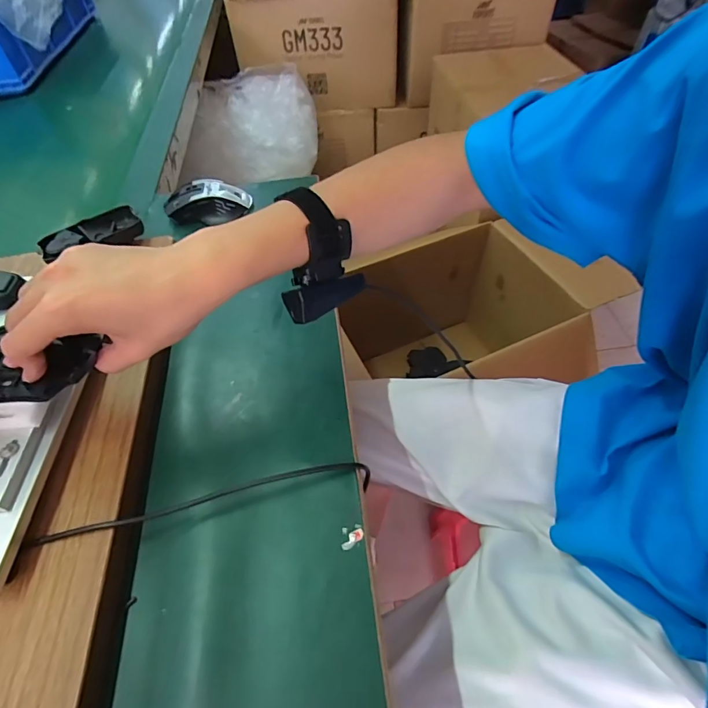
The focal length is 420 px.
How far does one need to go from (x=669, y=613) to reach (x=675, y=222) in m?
0.34

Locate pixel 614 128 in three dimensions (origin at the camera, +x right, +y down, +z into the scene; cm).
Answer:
(16.4, -14.2, 26.5)

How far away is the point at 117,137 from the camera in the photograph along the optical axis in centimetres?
107.0

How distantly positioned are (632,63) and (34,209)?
4.527 ft

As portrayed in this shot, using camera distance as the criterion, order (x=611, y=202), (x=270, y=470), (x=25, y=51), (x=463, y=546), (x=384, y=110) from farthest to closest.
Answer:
(x=384, y=110)
(x=25, y=51)
(x=463, y=546)
(x=270, y=470)
(x=611, y=202)

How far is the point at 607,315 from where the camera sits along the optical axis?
135.0 cm

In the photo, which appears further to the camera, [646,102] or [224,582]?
[224,582]

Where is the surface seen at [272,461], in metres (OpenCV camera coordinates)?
(-0.072, 0.095, 0.371)

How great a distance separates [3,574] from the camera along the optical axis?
0.28m

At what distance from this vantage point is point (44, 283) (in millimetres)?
264

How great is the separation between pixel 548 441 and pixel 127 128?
1.19 metres

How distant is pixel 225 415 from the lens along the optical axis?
1.291 ft

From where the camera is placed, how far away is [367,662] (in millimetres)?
279

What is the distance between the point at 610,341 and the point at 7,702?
60.77 inches

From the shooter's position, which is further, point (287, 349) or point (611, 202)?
point (287, 349)

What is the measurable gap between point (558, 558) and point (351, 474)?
280 mm

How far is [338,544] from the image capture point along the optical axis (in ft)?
1.05

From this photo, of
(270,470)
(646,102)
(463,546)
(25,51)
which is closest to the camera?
(646,102)

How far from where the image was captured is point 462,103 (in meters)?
1.27

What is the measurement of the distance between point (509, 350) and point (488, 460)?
0.45m

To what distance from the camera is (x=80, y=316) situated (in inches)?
10.54

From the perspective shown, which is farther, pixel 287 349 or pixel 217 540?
pixel 287 349

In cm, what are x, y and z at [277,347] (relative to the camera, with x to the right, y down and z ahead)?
(-8.1, -0.7, 44.4)
